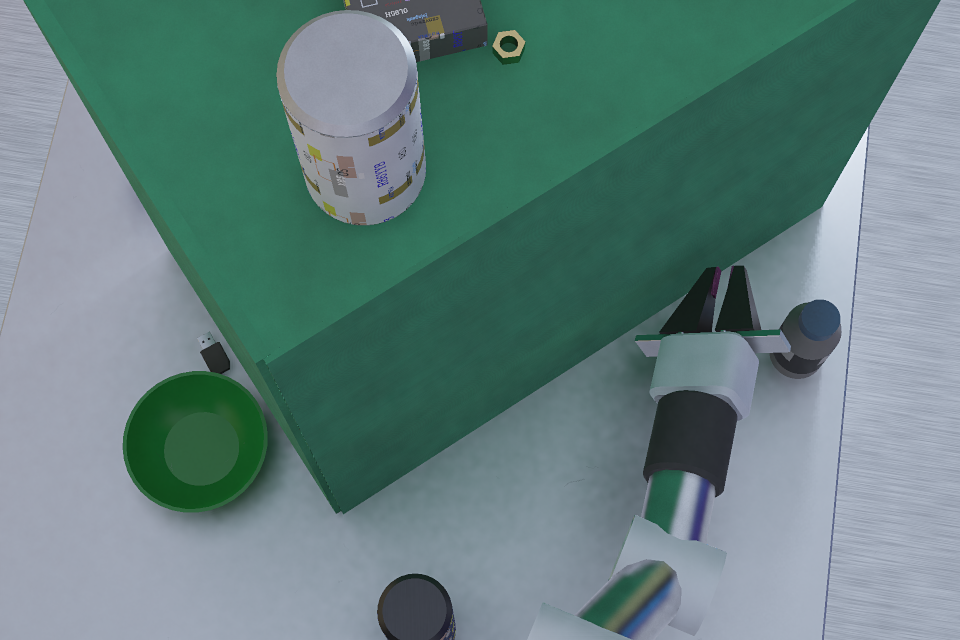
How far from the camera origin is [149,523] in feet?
3.956

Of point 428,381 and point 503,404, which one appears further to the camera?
point 503,404

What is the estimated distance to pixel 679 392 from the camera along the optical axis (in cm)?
109.2

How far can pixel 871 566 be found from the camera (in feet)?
6.728

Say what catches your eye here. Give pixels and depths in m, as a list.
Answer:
- nut (512, 39): 0.836 m
- bottle (808, 338): 1.164 m

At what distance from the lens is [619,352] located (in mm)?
1247

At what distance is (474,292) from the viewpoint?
0.895 meters

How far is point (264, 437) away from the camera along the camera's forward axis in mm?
1193

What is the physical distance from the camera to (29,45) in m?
2.294

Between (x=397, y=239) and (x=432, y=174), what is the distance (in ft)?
0.138

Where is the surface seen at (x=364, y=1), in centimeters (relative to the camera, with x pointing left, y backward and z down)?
(6.3, -82.0, -17.4)

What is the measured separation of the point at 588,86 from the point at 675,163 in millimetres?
106

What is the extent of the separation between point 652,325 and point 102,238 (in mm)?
473

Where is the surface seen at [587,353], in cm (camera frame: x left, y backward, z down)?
(-8.8, -123.2, 2.8)

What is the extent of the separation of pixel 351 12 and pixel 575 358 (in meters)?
0.557

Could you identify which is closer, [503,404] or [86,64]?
[86,64]

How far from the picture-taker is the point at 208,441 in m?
1.222
